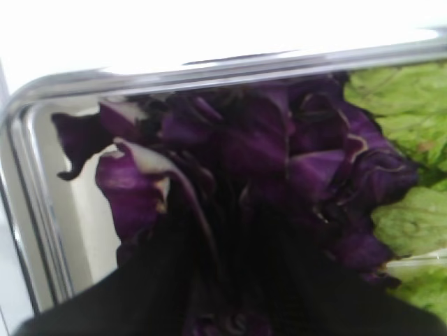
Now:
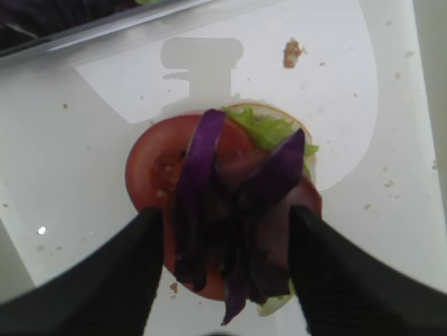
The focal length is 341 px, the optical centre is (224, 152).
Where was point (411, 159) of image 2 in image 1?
out of view
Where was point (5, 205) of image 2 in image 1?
out of view
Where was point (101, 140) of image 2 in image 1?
out of view
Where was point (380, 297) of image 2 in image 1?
on the gripper
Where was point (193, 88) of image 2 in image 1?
out of view
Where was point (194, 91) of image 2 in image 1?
out of view
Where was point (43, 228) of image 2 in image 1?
out of view
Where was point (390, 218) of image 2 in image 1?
out of view
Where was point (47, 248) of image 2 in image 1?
out of view
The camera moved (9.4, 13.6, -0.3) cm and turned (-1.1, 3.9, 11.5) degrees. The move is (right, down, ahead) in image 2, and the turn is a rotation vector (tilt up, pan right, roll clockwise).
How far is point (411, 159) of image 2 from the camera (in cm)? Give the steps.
In image 1: out of view, so can't triangulate
Estimated depth ≈ 18.5 cm
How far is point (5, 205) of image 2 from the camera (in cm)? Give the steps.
In image 1: out of view, so can't triangulate
Estimated depth ≈ 18.2 cm
